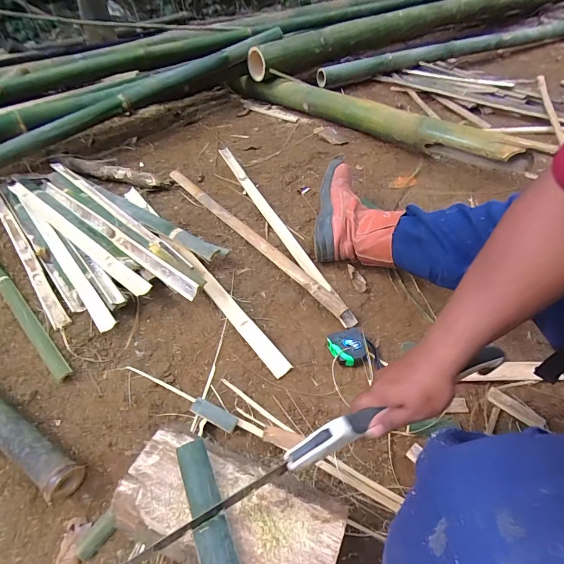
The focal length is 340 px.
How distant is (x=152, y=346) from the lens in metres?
0.681

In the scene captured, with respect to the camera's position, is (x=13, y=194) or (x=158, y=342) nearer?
(x=158, y=342)

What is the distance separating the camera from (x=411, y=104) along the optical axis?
4.813 feet

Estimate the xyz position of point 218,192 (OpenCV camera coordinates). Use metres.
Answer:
(-0.193, -0.275, 1.032)

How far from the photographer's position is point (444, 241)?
59.1 centimetres

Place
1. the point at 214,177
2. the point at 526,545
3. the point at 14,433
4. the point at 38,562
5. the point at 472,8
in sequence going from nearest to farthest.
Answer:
the point at 526,545, the point at 38,562, the point at 14,433, the point at 214,177, the point at 472,8

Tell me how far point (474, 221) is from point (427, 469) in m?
0.524

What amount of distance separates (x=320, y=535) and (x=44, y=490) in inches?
15.70

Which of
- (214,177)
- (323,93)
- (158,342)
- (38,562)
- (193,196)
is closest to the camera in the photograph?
(38,562)

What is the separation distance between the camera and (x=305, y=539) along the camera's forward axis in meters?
0.379

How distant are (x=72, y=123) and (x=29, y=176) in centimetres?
26.0

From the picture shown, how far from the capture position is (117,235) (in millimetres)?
856

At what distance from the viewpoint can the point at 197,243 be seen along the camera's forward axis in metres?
0.794

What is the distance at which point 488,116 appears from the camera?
1.389 m

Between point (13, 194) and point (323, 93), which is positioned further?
point (323, 93)

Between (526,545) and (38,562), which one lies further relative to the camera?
(38,562)

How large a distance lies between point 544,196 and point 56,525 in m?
0.751

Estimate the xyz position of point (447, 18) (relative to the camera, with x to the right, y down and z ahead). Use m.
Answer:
(1.006, -1.599, 2.046)

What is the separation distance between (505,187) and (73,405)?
4.021ft

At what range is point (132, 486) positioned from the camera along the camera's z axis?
0.406m

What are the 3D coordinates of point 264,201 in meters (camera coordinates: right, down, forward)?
(-0.052, -0.231, 0.969)

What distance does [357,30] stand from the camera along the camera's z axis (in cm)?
166.8

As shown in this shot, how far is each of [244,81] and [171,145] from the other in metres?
0.539
